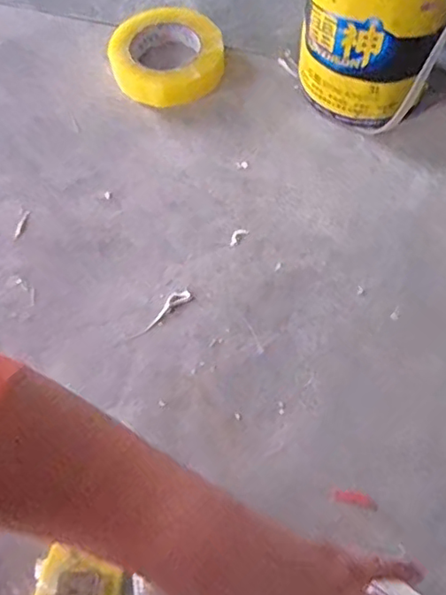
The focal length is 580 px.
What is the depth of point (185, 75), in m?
0.636
